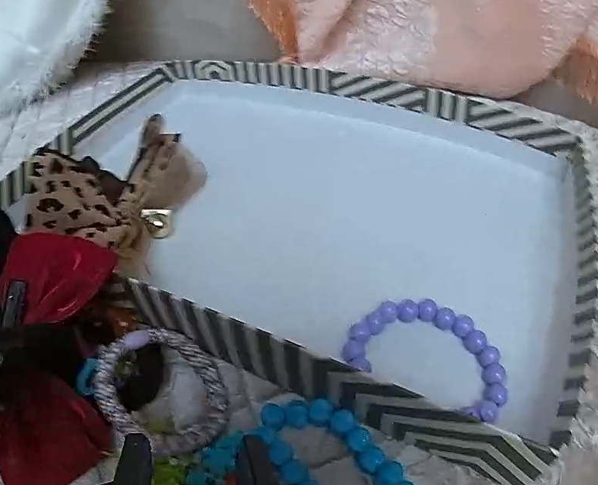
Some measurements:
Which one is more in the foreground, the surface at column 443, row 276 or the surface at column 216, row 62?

The surface at column 443, row 276

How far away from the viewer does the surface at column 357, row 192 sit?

10.9 inches

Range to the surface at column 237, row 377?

7.4 inches

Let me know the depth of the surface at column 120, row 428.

6.0 inches

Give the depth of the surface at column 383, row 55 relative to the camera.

16.3 inches

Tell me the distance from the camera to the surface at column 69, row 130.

12.0 inches

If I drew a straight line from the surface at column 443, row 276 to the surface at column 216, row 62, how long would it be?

10.1 inches

